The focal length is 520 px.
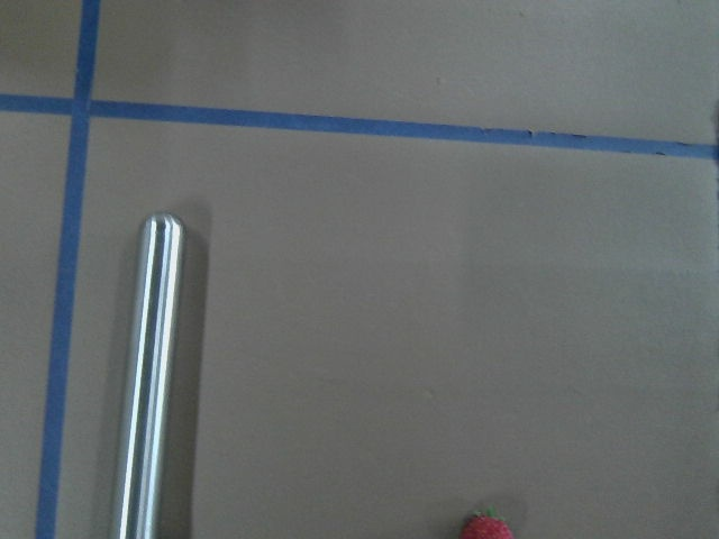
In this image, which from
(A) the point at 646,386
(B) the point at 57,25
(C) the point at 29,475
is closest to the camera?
(C) the point at 29,475

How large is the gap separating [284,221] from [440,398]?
136mm

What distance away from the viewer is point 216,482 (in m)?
0.283

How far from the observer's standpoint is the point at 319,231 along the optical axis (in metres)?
0.300

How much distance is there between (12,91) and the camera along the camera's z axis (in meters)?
0.285

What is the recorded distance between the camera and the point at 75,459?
0.275 metres

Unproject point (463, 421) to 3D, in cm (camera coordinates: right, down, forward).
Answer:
(6.0, 8.7, 30.4)

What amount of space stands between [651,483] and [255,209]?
287 millimetres

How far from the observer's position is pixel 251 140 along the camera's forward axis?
0.985 ft

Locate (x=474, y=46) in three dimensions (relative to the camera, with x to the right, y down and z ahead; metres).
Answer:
(0.071, -0.140, 0.322)

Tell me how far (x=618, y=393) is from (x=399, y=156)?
0.195 meters

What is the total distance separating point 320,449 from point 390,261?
0.114 metres

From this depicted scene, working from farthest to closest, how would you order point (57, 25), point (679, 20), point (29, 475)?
point (679, 20), point (57, 25), point (29, 475)

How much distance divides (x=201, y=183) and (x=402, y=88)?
132 mm

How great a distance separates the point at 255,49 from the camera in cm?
30.4

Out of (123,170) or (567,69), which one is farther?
(567,69)

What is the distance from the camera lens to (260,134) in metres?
0.302

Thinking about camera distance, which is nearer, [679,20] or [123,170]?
[123,170]

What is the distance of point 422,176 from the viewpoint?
312 mm

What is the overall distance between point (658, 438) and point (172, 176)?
1.074 feet

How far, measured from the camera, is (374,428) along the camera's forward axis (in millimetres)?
296

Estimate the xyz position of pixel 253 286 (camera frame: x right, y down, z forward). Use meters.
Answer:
(-0.060, 0.008, 0.293)

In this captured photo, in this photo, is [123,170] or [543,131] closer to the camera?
[123,170]
